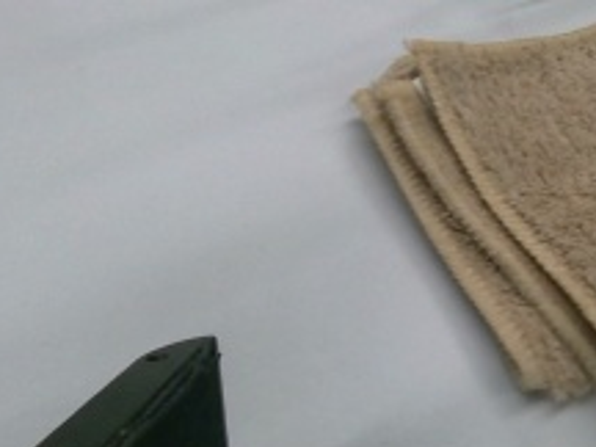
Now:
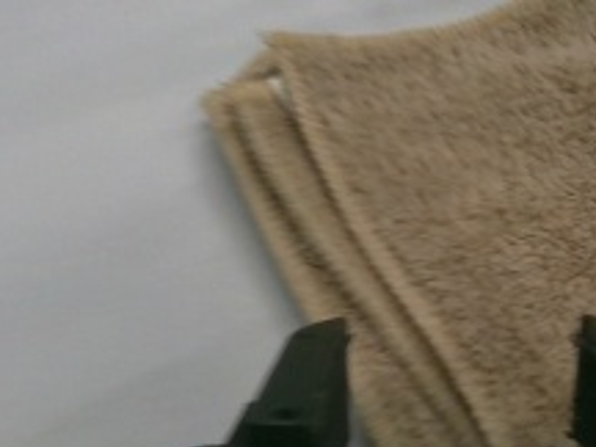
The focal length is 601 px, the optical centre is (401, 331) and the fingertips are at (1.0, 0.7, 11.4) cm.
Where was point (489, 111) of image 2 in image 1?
[592, 108]
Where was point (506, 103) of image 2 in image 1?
out of view
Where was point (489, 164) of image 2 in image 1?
out of view
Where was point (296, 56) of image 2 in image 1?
[433, 60]
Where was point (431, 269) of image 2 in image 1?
[556, 230]
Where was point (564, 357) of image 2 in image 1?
out of view
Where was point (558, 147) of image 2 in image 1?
out of view
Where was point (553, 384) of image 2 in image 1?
out of view
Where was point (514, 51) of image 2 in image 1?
out of view
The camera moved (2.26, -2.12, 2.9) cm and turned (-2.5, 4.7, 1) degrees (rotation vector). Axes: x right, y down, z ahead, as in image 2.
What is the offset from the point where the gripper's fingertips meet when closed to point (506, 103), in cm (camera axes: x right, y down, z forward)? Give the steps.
Match in image 1: out of view, so can't triangulate
Depth by eye ≈ 17.5 cm
Right of the camera = (x − centre x) × depth / focal length = (506 − 401) × 17.5 / 601 = 3.1 cm
Down from the camera = (y − centre y) × depth / focal length = (103 − 331) × 17.5 / 601 = -6.6 cm
Offset = (right, down, depth) − fingertips = (3.1, -6.6, 17.5) − (1.0, 0.7, 11.4) = (2.1, -7.3, 6.1) cm
Would the fingertips close on that exact spot? no
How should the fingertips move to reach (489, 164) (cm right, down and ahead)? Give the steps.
Match in image 1: out of view, so can't triangulate
Depth by eye ≈ 16.5 cm
Right of the camera = (x − centre x) × depth / focal length = (489 − 401) × 16.5 / 601 = 2.4 cm
Down from the camera = (y − centre y) × depth / focal length = (164 − 331) × 16.5 / 601 = -4.6 cm
Offset = (right, down, depth) − fingertips = (2.4, -4.6, 16.5) − (1.0, 0.7, 11.4) = (1.4, -5.3, 5.1) cm
Would the fingertips close on that exact spot? no
